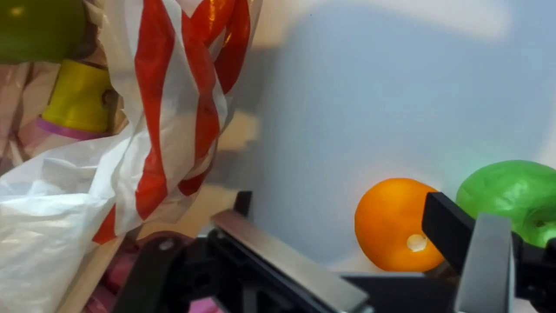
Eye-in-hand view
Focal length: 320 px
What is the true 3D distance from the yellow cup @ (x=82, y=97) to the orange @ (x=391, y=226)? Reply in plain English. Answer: About 0.25 m.
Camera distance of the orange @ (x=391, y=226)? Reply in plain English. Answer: I'd say 0.24 m.
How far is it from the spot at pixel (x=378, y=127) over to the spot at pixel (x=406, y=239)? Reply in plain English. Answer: Just about 0.09 m.
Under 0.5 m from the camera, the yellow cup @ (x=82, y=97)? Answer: yes
